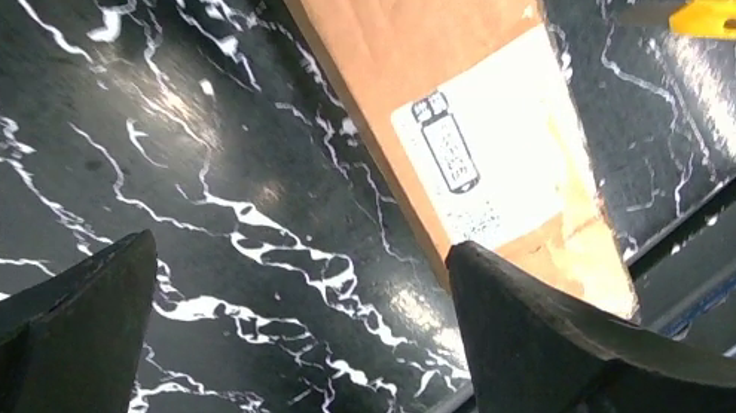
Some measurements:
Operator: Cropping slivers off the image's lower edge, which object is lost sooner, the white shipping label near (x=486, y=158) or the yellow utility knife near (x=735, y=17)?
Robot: The white shipping label.
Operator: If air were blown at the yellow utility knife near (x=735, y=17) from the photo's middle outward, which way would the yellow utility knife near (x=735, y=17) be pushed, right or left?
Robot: Right.
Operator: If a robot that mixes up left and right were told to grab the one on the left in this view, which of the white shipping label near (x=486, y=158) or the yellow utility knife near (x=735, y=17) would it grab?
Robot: The yellow utility knife.
